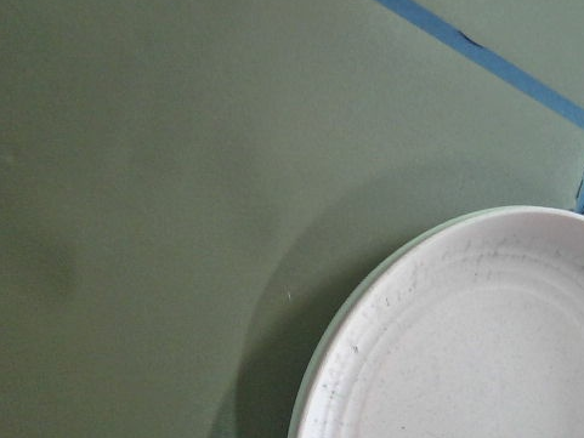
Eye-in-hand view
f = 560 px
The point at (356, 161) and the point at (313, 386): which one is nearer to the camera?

point at (313, 386)

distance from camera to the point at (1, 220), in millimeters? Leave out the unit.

225

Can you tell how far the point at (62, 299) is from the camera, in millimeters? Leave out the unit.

231

